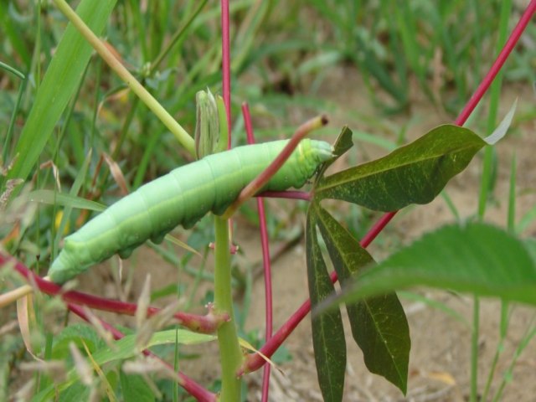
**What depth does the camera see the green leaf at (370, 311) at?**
The green leaf at (370, 311) is at a depth of 0.358 m.

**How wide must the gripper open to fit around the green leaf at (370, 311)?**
The real-world width of the green leaf at (370, 311) is close to 0.014 m.

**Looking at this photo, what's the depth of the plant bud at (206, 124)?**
Along the camera's viewing axis, the plant bud at (206, 124) is 0.331 m out.

